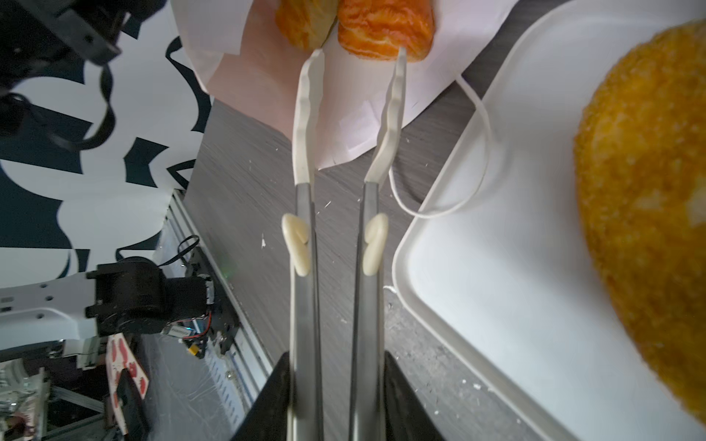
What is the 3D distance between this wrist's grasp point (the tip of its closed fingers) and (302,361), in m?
0.02

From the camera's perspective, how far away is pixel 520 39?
167 mm

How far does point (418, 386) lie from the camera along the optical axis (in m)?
0.20

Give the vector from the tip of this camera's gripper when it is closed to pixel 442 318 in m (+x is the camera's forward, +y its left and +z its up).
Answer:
(0.096, -0.082, -0.019)

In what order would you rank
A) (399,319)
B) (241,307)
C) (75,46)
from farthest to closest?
(241,307) → (399,319) → (75,46)

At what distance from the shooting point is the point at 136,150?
1.740ft

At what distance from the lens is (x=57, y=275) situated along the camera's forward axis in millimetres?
536

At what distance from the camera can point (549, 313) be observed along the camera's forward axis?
0.15 metres

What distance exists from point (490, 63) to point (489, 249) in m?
0.13

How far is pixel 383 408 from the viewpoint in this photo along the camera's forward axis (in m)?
0.07

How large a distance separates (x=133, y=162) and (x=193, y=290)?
13.51 inches

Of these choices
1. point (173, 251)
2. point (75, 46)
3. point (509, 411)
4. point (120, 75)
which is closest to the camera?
point (75, 46)

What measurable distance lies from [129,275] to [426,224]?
0.38m

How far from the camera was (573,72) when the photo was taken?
0.508 ft

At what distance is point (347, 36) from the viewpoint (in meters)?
0.23

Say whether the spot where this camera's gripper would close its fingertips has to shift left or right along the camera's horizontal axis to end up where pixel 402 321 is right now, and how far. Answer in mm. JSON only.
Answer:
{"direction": "right", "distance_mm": 57}

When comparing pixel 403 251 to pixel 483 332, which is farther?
pixel 403 251

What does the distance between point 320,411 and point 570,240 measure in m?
0.17

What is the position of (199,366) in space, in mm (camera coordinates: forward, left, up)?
(425, 237, -231)

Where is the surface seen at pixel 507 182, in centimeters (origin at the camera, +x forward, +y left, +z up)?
(17.2, -11.9, 2.6)

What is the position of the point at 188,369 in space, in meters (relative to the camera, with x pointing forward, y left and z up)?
(0.452, 0.272, -0.251)

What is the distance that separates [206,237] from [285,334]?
0.876ft

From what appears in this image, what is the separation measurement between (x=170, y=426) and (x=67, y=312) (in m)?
0.34

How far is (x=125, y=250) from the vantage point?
0.61 meters

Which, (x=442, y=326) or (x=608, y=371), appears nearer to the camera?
(x=608, y=371)

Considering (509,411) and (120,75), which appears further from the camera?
(120,75)

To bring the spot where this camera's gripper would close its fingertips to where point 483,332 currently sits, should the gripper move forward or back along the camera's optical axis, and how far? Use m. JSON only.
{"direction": "forward", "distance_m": 0.079}
